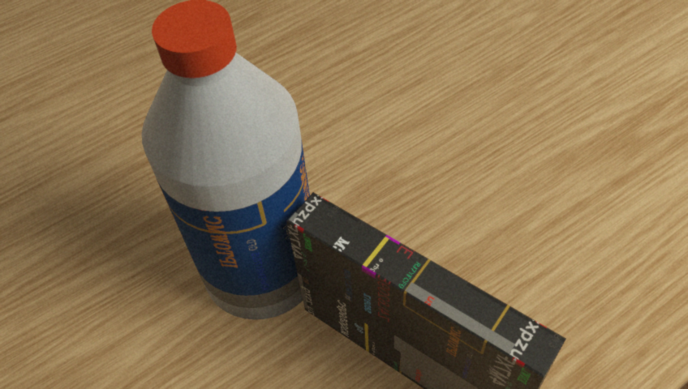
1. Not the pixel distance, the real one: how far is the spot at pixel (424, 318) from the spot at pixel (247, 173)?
9.8 centimeters
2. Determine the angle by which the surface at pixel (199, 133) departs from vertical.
31°
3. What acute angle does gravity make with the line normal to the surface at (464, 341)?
90°
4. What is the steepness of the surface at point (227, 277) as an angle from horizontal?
90°
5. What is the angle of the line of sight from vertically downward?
36°
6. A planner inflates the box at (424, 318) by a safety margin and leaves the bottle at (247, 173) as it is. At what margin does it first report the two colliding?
0.5 centimeters
